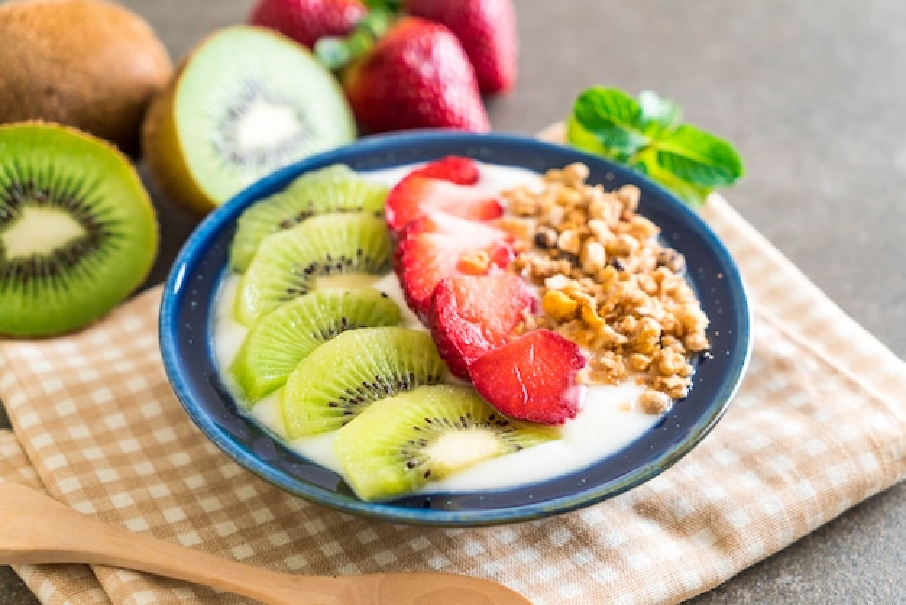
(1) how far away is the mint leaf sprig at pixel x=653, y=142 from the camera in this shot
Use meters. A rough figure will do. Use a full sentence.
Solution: From the viewpoint of this photo, the mint leaf sprig at pixel x=653, y=142 is 0.50 m away.
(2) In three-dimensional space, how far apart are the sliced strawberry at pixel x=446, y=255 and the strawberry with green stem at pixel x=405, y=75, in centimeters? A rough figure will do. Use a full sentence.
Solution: Measured point to point, the sliced strawberry at pixel x=446, y=255 and the strawberry with green stem at pixel x=405, y=75 are 12 cm apart.
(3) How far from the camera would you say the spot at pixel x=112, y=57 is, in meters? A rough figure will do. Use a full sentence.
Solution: The spot at pixel x=112, y=57 has a depth from the camera of 0.52 m.
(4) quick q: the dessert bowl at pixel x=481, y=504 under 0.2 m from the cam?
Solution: no
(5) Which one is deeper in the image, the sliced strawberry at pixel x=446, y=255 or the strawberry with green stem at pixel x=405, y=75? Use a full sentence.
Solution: Comparing the strawberry with green stem at pixel x=405, y=75 with the sliced strawberry at pixel x=446, y=255, the object at greater depth is the strawberry with green stem.
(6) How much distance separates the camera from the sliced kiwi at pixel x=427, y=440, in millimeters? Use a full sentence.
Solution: In this image, the depth of the sliced kiwi at pixel x=427, y=440 is roughly 394 mm.
